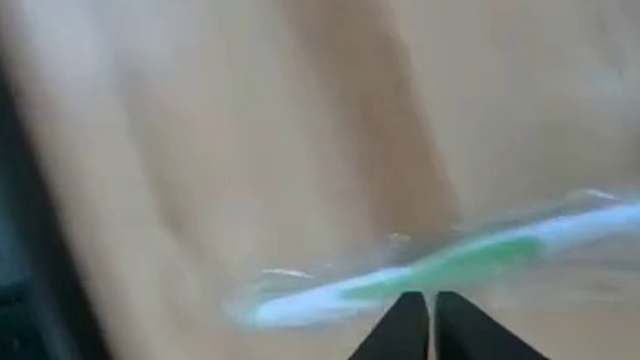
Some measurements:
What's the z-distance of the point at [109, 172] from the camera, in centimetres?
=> 24.8 centimetres or so.
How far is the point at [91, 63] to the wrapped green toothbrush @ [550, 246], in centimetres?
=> That's roughly 20.1 centimetres.
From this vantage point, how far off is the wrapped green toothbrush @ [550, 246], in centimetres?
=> Maybe 11.3 centimetres.
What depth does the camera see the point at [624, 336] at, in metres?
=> It's about 0.108 metres away.
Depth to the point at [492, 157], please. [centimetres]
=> The camera is 12.2 centimetres from the point at [492, 157].
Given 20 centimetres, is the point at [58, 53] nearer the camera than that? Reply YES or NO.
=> NO.
